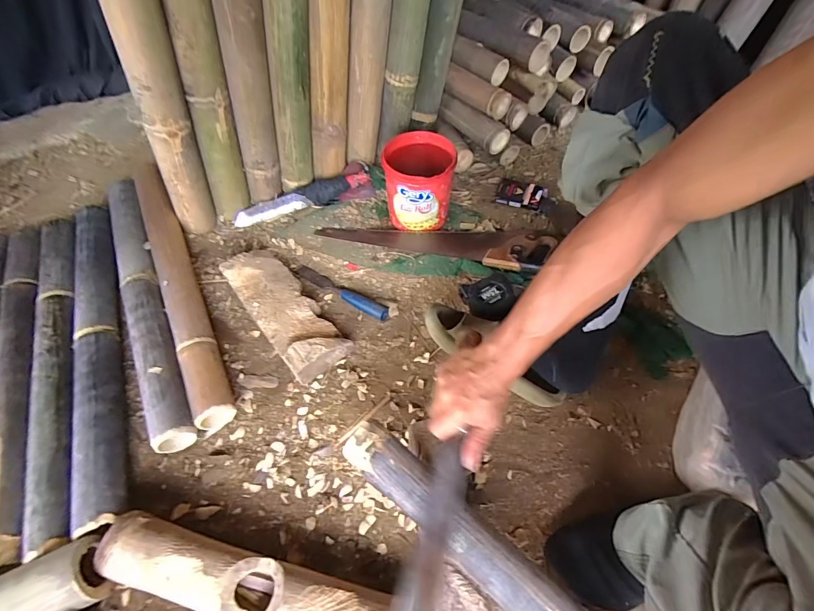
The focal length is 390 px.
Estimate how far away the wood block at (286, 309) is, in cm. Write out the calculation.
Endpoints: (245, 252), (330, 369)
True size ≈ 26.2 cm
Apparent size = √((330 − 245)² + (369 − 252)²) = 145 px
Distance = focal length × true size ÷ apparent size = 390 × 26.2 ÷ 145 = 70.5 cm
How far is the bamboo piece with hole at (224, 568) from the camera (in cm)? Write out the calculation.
Endpoints: (114, 521), (387, 610)
True size ≈ 34.8 cm
Apparent size = √((387 − 114)² + (610 − 521)²) = 287 px
Distance = focal length × true size ÷ apparent size = 390 × 34.8 ÷ 287 = 47.3 cm
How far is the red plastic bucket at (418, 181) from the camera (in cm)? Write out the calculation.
Endpoints: (418, 130), (418, 231)
True size ≈ 20.9 cm
Apparent size = 231 − 130 = 101 px
Distance = focal length × true size ÷ apparent size = 390 × 20.9 ÷ 101 = 80.7 cm
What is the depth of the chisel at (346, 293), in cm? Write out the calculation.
Endpoints: (294, 269), (389, 316)
True size ≈ 20.4 cm
Apparent size = √((389 − 294)² + (316 − 269)²) = 106 px
Distance = focal length × true size ÷ apparent size = 390 × 20.4 ÷ 106 = 75.1 cm
